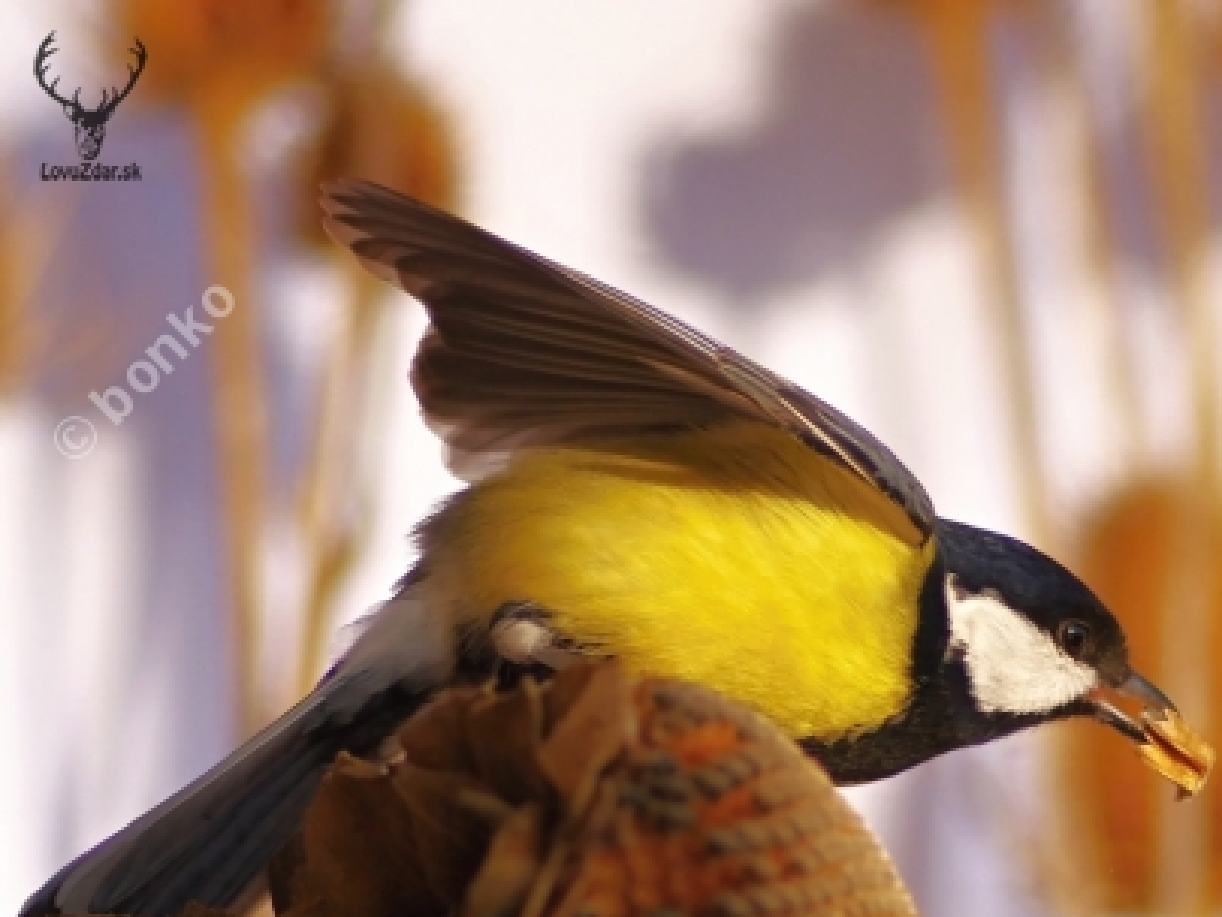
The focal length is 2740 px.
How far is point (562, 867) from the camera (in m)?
0.19
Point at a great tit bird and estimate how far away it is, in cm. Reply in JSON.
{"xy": [641, 562], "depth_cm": 28.2}
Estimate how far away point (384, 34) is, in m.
0.42
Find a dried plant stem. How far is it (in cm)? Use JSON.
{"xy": [236, 399], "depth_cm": 41.5}
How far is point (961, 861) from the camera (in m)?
0.48
